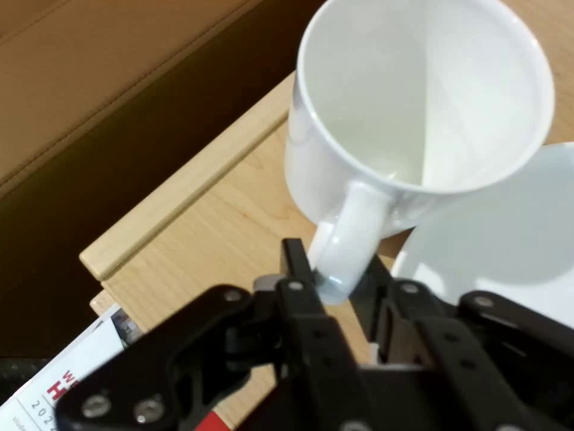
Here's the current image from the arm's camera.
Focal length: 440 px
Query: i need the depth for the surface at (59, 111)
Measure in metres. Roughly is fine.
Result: 0.29 metres.
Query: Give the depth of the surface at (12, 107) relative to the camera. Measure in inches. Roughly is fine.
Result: 11 inches.
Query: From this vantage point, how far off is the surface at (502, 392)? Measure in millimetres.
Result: 81 millimetres.
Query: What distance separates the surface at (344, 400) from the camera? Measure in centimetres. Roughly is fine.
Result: 8 centimetres.
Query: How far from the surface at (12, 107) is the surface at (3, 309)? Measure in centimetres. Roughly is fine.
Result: 18 centimetres.
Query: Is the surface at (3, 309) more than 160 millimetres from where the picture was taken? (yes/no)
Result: Yes.
